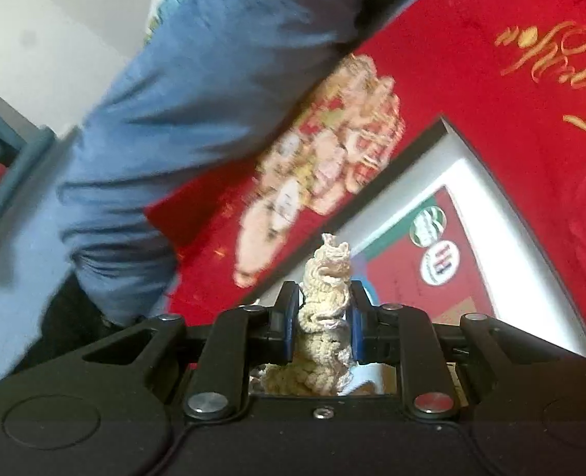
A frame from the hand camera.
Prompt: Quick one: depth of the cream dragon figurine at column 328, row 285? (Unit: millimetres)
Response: 125 millimetres.

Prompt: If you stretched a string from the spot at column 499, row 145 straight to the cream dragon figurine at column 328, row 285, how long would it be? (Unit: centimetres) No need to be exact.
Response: 18 centimetres.

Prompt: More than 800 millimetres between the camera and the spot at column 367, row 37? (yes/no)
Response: No.

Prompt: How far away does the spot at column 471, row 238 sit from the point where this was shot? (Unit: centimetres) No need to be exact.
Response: 22 centimetres.

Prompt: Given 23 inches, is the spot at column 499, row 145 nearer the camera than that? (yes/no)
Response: Yes.

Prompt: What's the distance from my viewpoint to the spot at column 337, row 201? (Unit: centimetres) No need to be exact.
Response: 38 centimetres.

